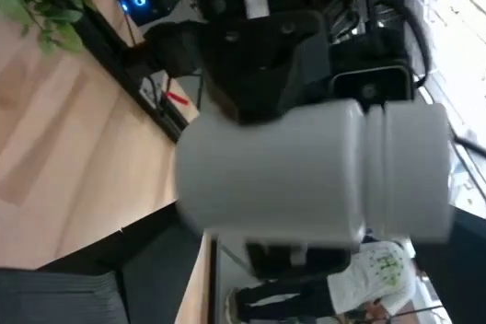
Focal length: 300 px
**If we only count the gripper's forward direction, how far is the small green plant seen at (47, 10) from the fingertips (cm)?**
20.8

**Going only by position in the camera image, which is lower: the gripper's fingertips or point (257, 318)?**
point (257, 318)

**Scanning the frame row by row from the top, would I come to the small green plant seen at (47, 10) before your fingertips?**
yes

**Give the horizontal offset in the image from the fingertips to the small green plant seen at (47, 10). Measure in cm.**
left 22.9

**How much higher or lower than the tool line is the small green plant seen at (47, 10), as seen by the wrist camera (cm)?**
up 8.6

